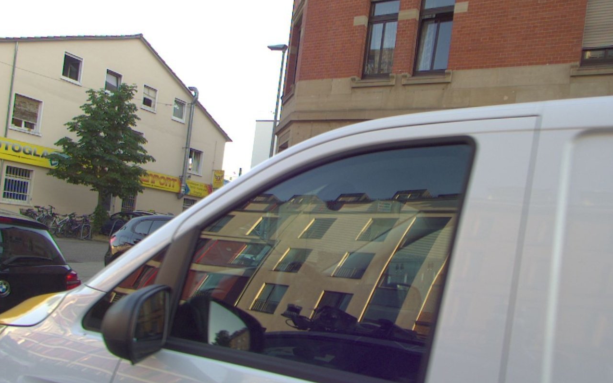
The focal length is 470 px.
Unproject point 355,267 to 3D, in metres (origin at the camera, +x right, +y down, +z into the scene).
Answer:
(0.30, 0.43, 2.74)

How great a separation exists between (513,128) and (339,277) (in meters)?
1.82

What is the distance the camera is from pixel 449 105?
1.15 m

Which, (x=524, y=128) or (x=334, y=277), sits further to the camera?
(x=334, y=277)

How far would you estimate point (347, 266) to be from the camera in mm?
2783

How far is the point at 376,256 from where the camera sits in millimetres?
2642

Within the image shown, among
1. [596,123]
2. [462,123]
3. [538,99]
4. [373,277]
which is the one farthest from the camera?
[373,277]

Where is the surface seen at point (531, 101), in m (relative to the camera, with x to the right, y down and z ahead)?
(0.50, -0.19, 1.06)

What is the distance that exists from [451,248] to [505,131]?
34cm

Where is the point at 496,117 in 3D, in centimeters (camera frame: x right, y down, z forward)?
(45, -17, 114)

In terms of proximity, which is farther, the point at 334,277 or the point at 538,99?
the point at 334,277

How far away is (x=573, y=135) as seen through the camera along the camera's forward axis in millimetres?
1018

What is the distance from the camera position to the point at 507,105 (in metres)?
1.10

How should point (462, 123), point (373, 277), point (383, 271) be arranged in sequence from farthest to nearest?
point (373, 277) > point (383, 271) > point (462, 123)

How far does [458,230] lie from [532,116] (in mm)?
358

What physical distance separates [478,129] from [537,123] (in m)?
0.18

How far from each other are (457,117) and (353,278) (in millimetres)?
1657

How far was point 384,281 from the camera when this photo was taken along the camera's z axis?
8.85 feet

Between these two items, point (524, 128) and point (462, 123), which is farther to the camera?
point (462, 123)

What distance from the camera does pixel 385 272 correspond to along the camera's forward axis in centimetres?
272

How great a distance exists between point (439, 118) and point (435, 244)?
34 cm

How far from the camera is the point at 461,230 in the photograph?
3.41ft

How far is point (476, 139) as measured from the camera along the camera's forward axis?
1094 mm
